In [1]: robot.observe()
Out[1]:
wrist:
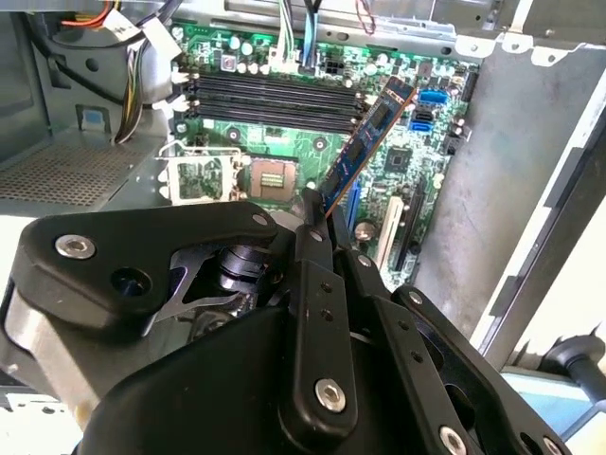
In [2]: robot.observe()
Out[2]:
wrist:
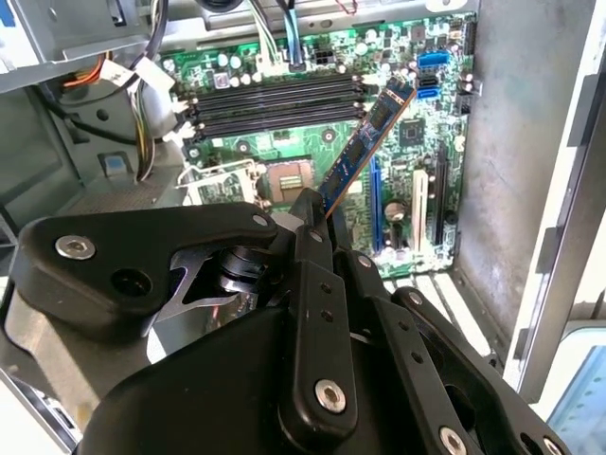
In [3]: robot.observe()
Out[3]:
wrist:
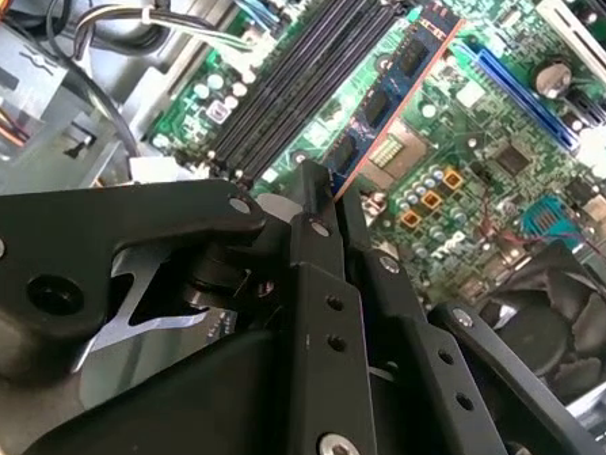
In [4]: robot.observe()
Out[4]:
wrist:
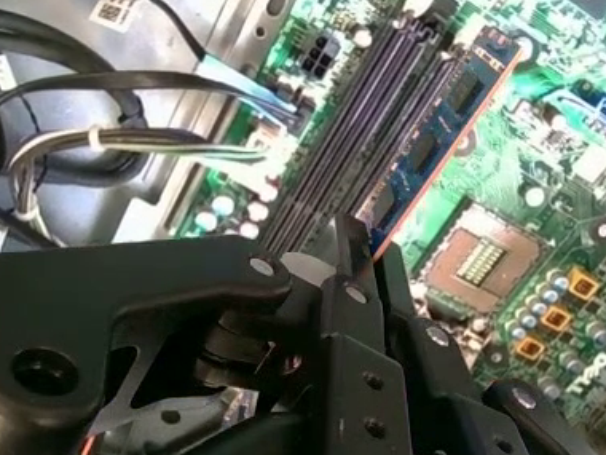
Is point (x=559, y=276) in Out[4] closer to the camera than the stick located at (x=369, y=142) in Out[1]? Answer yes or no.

no

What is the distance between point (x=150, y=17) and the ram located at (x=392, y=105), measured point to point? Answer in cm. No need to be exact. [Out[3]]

14

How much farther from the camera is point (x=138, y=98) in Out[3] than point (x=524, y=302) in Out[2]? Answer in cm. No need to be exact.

8

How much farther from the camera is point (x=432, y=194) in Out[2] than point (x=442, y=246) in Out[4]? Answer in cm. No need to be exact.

8

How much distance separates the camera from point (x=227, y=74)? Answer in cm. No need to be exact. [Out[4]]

22

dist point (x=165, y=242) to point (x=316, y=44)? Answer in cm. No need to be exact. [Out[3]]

22

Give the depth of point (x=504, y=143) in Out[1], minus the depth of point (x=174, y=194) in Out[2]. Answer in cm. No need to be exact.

-4

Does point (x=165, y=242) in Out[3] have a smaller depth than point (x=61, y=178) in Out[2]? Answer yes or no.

yes

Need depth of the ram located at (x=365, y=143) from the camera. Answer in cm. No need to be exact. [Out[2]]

15

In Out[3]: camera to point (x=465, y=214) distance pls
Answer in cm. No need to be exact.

35

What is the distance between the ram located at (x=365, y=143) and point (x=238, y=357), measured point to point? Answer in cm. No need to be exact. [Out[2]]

10

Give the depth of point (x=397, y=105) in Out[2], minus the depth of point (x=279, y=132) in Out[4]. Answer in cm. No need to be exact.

-9

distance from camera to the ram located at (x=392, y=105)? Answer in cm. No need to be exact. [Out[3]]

15

